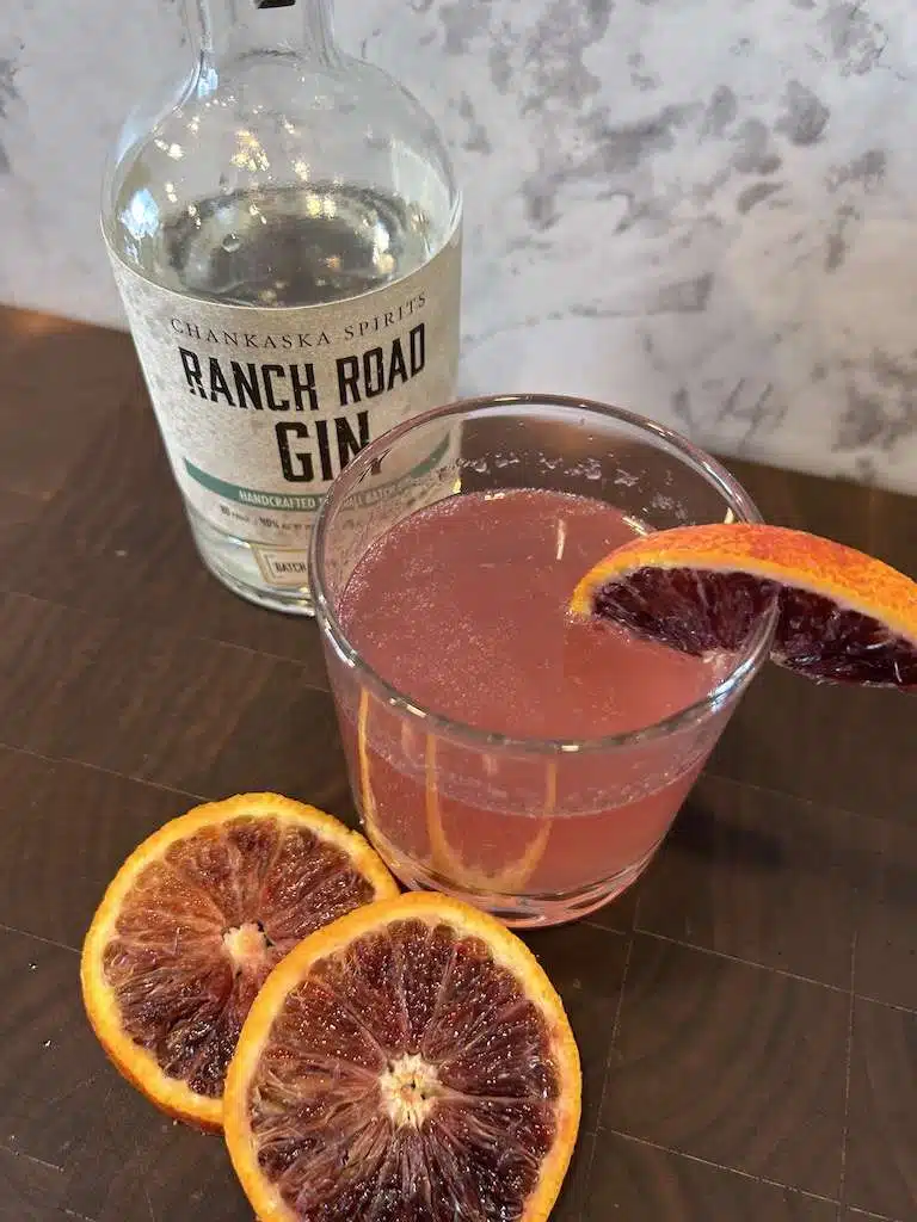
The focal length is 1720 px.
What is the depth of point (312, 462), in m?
0.376
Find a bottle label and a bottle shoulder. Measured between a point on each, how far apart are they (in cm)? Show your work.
Bottle label: pixel (290, 395), depth ≈ 36.1 cm
Bottle shoulder: pixel (281, 184), depth ≈ 37.8 cm
Difference across the image ≈ 4.9 cm
Depth difference = 37.8 - 36.1 = 1.7 cm
Straight-line distance = √(difference across the image² + depth difference²) = √(4.9² + 1.7²) = 5.2 cm
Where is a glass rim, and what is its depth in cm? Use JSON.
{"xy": [493, 736], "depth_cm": 31.3}
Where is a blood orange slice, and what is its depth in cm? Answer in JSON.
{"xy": [213, 934], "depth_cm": 35.1}
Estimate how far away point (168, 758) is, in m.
0.395
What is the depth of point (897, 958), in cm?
36.8
